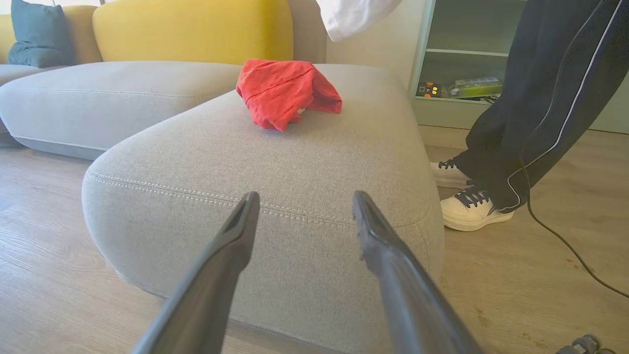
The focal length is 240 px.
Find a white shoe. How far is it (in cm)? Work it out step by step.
Position in the image: (470, 213)
Edge pixels: (469, 188), (481, 227)
Size in pixels = sqrt((481 - 469)^2 + (227 - 188)^2) = 41 px
Actual size ≈ 12.5 cm
Distance = focal length * actual size / size in pixels = 240 * 12.5 / 41 = 73.2 cm
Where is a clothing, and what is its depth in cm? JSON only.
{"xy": [280, 86], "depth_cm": 37.0}
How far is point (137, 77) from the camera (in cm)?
84.2
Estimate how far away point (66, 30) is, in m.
1.184
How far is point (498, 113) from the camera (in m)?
0.624
